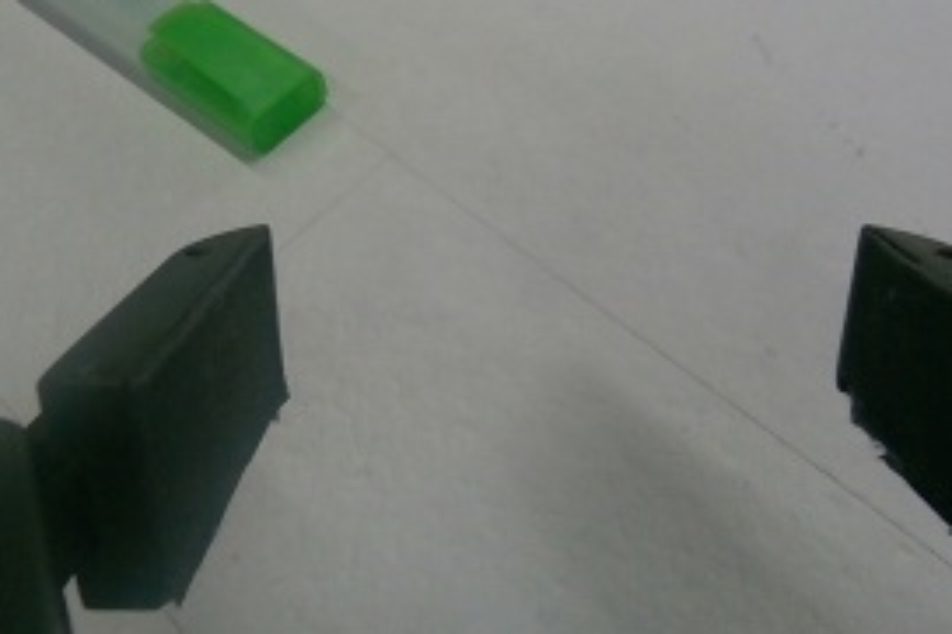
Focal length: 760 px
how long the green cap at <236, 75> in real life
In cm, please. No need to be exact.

around 4 centimeters

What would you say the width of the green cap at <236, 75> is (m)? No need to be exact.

around 0.02 meters

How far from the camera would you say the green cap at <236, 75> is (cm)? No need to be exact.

around 17 centimeters

